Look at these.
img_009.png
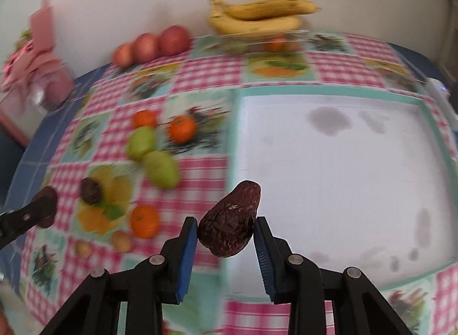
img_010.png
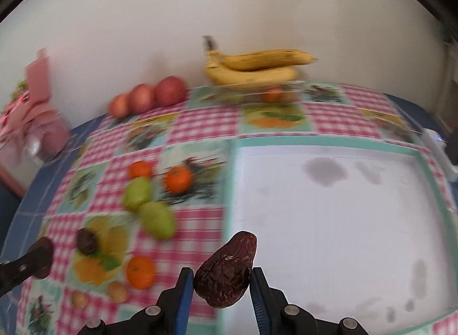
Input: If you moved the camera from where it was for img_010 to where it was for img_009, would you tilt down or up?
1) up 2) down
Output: 2) down
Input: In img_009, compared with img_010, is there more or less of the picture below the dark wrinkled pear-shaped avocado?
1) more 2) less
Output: 1) more
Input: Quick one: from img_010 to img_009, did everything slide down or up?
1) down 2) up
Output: 2) up
